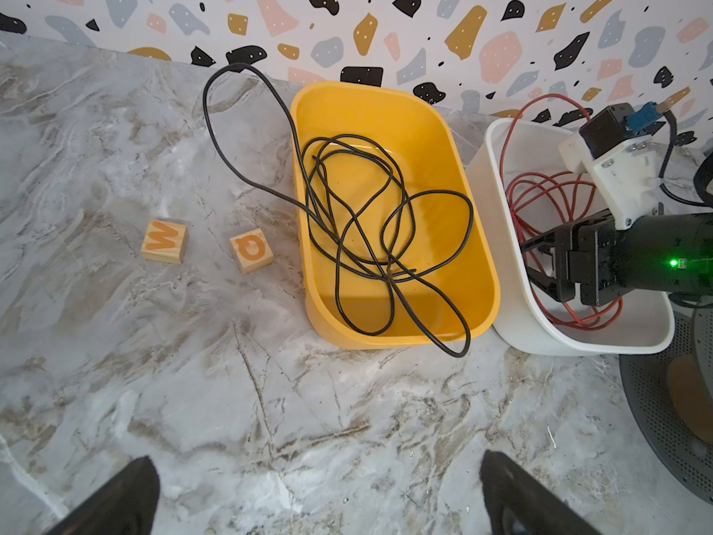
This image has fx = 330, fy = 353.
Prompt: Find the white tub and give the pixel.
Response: <511, 307>

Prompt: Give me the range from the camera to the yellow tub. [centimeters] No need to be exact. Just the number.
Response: 22

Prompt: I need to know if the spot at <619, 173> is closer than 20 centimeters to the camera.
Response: No.

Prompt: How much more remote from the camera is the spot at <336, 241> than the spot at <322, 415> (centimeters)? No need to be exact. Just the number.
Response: 4

